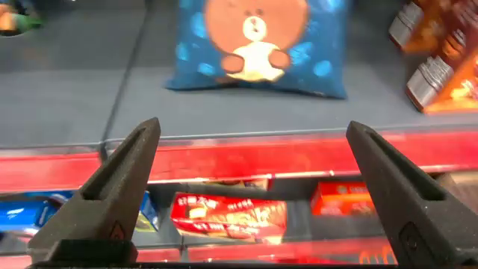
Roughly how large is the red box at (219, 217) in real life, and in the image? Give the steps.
Real span ~ 25.1 cm
Opposite edges: (171, 213), (286, 223)
Span in the image = sqrt((286 - 171)**2 + (223 - 213)**2) = 115 px
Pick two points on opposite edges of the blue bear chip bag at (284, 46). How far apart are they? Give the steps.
Real span ~ 16.6 cm
Opposite edges: (177, 43), (344, 49)
Span in the image = sqrt((344 - 177)**2 + (49 - 43)**2) = 167 px
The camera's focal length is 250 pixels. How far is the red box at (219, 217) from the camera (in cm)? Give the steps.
Distance from the camera = focal length * real span / span in the image = 250 * 25.1 / 115 = 54.6 cm
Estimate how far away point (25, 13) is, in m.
0.361
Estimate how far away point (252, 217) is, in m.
0.527
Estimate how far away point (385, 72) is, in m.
0.327
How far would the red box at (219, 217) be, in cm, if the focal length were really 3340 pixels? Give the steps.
Distance from the camera = focal length * real span / span in the image = 3340 * 25.1 / 115 = 729.0 cm
